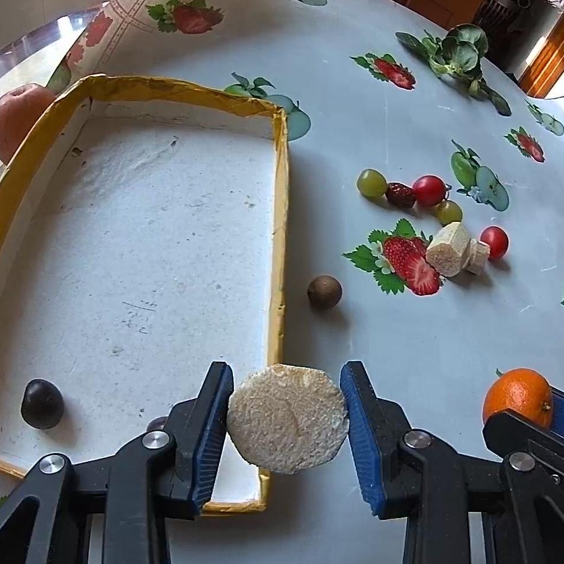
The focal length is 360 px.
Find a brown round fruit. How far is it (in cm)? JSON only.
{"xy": [324, 292], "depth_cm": 22.2}
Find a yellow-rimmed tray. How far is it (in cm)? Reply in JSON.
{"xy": [282, 224], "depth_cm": 21.3}
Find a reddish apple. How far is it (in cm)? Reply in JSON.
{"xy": [19, 117], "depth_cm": 19.8}
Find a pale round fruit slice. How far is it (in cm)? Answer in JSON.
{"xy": [287, 426], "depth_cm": 9.7}
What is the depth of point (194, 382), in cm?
19.2
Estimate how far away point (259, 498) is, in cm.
14.4
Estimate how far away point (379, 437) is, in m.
0.078
